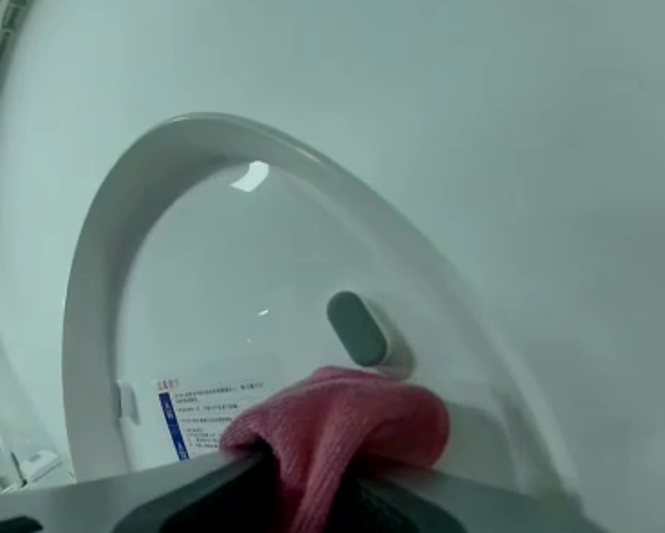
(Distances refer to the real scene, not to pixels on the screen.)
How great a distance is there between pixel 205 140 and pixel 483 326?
186 mm

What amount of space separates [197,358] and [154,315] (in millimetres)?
63

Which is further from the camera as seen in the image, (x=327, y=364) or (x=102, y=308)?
(x=102, y=308)

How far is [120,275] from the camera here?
219 mm

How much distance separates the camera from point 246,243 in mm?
166

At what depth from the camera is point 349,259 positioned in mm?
139

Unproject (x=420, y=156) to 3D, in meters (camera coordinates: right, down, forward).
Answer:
(0.045, -0.057, 0.139)

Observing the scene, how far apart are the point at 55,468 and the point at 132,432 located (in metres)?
0.709

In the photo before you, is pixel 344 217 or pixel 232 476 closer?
pixel 232 476

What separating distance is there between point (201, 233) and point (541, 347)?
8.22 inches

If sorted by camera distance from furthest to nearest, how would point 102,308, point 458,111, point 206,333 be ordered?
1. point 102,308
2. point 206,333
3. point 458,111

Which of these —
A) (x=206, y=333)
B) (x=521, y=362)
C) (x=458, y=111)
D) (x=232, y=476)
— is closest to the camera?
(x=232, y=476)

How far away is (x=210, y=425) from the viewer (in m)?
0.170

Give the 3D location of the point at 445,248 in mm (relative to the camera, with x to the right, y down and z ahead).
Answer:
(53, -9, 128)

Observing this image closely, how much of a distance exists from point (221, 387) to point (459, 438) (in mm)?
153

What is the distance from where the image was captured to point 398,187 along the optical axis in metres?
0.141

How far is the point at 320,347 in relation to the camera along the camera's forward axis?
143 millimetres

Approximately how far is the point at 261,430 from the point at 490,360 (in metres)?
0.101

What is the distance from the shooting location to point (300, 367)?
14.7 cm

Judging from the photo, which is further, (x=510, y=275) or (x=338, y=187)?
(x=338, y=187)

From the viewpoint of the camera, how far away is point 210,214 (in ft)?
0.589

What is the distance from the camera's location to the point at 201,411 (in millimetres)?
174

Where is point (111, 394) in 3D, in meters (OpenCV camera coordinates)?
(-0.239, 0.133, 0.215)
